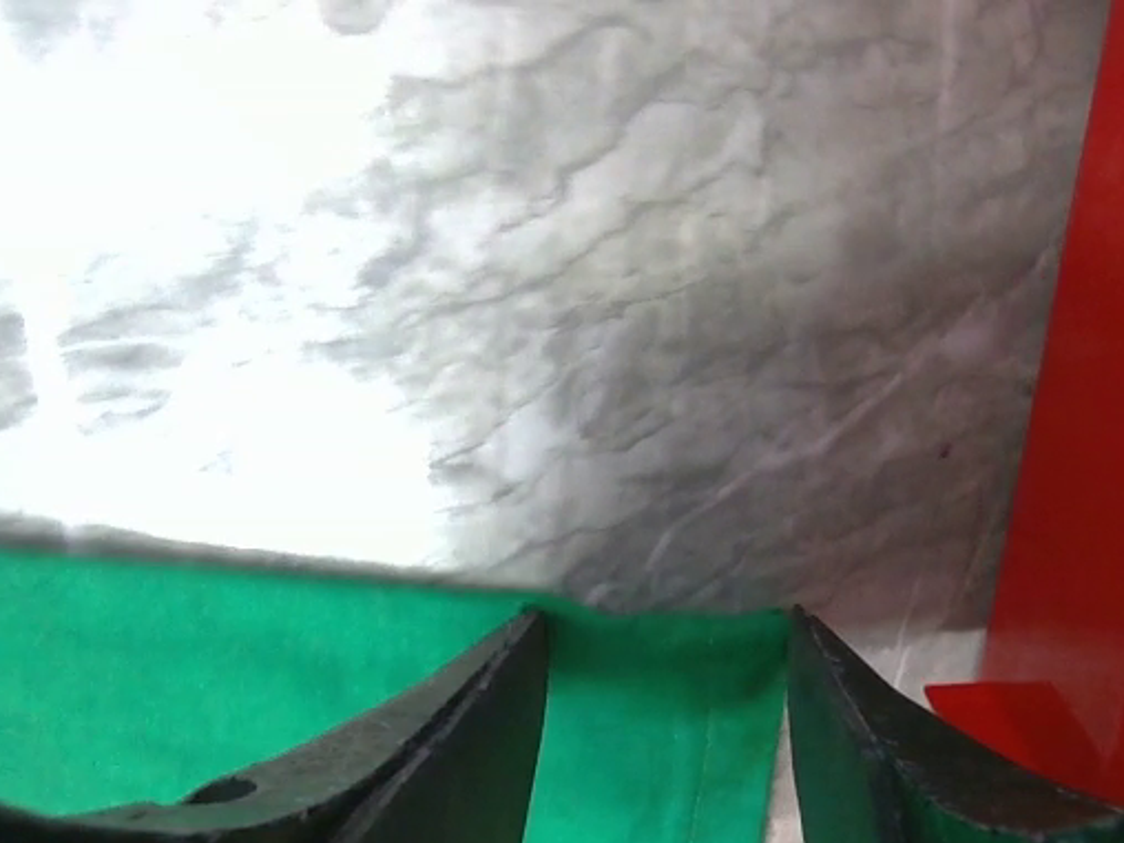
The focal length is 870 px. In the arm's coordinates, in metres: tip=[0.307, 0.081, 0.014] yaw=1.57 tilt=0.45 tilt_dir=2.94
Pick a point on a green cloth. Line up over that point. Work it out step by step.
Green cloth: pixel (129, 680)
Going straight down, the gripper lands at: (662, 620)
Gap right in the picture ≈ -0.091 m
Gap up in the picture ≈ -0.006 m
Picture right, in the arm's axes = (cos(yaw), sin(yaw)) = (cos(1.57), sin(1.57)) = (0.001, 1.000)
Picture up, in the arm's axes = (-sin(yaw), cos(yaw)) = (-1.000, 0.001)
Move = gap right × picture right + gap up × picture up = -0.091 × (0.001, 1.000) + (-0.006) × (-1.000, 0.001) = (0.006, -0.091) m
Goal = tip + move = (0.307, 0.081) + (0.006, -0.091) = (0.313, -0.010) m
Distance to move = √(0.006² + (-0.091)²) = 0.091 m
Lined up before the move (within 0.02 m)? 0.091 ≥ 0.02, so no
